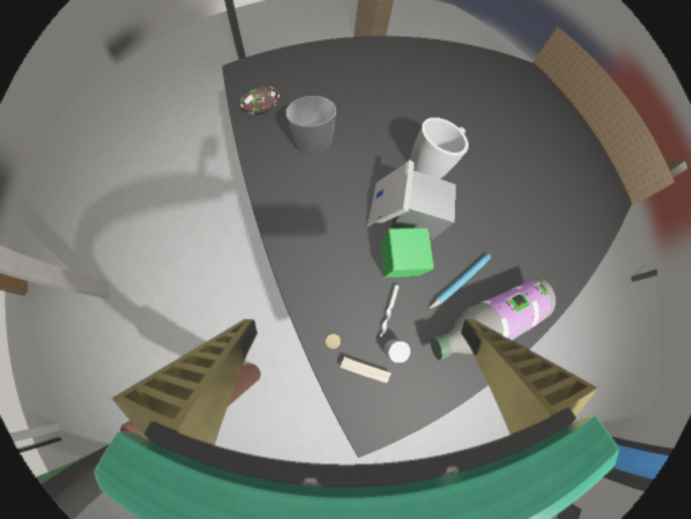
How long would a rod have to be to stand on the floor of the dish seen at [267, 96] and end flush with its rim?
Approximately 2.0cm

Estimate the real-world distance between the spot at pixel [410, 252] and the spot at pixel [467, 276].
Approximately 11.2cm

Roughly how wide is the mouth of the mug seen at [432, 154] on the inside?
Approximately 6.5cm

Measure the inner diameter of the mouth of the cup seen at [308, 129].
Approximately 6.9cm

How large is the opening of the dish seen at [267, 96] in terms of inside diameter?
Approximately 7.2cm

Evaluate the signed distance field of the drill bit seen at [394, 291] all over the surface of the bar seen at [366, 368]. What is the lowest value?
Approximately 4.1cm

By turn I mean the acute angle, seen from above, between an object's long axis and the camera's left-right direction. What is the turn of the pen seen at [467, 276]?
Approximately 34°

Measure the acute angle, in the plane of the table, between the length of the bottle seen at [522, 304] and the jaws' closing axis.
Approximately 15°

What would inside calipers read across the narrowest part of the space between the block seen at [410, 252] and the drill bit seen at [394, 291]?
Approximately 1.1cm

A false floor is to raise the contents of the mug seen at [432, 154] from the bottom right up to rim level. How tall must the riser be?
Approximately 7.6cm

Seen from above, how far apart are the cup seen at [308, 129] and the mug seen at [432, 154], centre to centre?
Approximately 19.6cm

